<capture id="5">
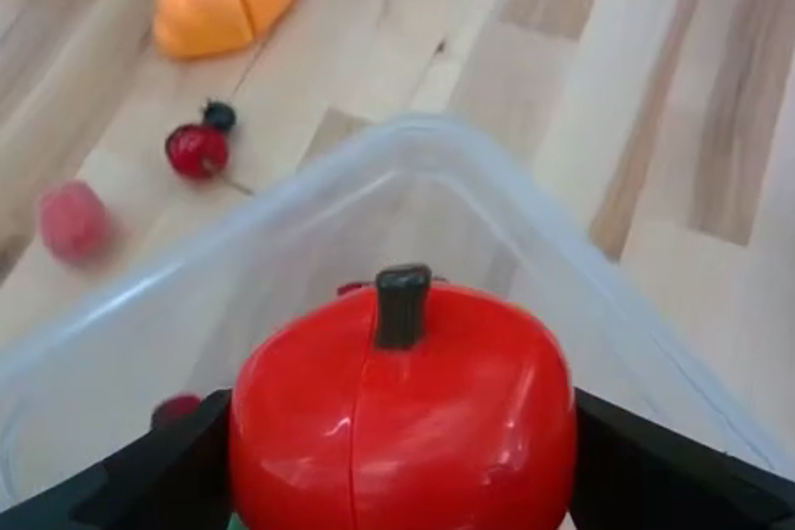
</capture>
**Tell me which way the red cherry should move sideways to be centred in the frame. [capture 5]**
Right.

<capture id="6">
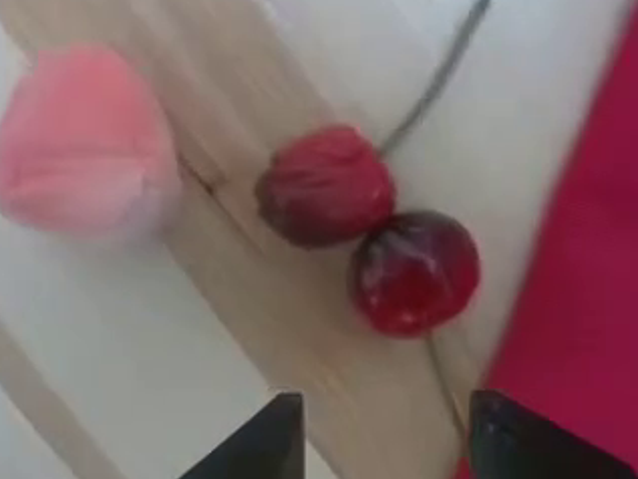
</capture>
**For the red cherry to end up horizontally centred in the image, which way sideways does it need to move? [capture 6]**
Left.

